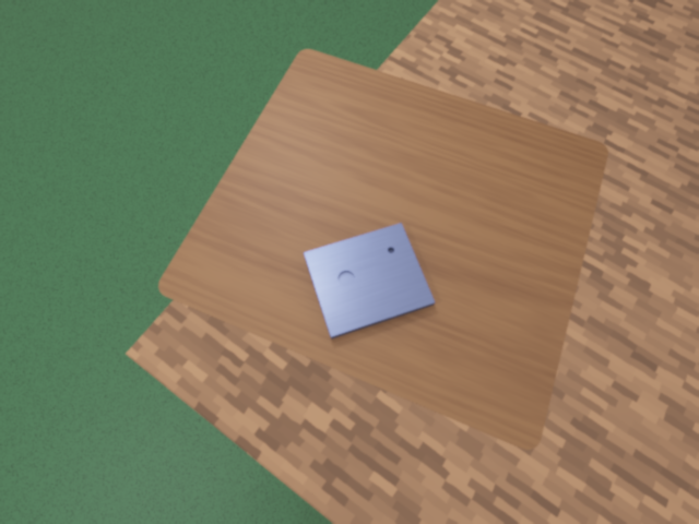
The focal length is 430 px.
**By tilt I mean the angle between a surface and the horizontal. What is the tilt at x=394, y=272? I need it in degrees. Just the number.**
0

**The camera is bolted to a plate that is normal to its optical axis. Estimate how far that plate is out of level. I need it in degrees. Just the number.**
21

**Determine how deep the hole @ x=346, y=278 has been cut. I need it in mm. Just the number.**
3

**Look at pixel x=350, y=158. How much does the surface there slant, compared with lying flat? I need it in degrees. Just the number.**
0

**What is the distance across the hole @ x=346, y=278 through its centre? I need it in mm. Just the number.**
19

